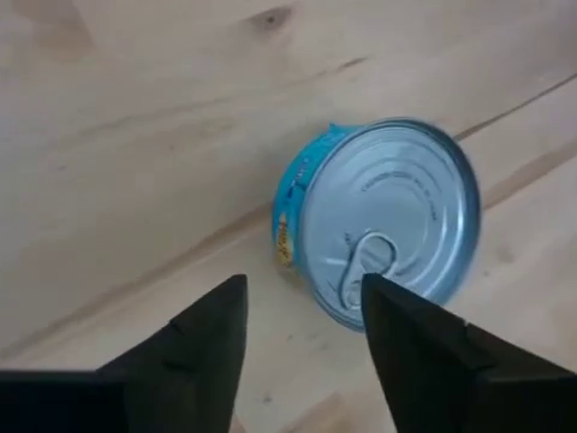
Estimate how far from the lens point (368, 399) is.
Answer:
0.207 meters.
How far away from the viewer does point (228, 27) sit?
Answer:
0.150 meters.
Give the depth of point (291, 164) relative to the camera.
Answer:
0.166 meters.
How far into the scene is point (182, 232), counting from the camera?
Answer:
0.155 meters.
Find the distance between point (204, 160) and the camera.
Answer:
0.154 meters.
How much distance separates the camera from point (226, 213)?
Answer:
0.161 meters.
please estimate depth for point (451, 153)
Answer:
0.161 meters.
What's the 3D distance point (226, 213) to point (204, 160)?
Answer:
0.023 meters.
